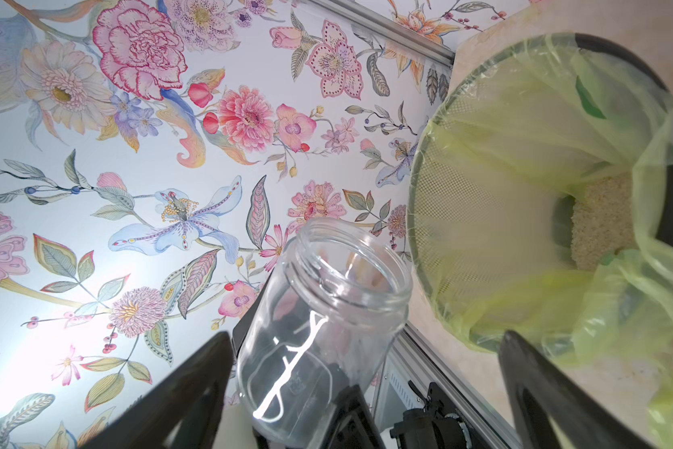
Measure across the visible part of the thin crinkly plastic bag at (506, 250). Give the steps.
True span ≈ 20.2 cm
Opposite edges: (413, 258), (657, 238)
Span in pixels = √((657 − 413)² + (258 − 238)²) = 245 px
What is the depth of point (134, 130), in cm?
53.4
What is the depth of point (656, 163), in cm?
13.4
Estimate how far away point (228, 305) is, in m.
0.640
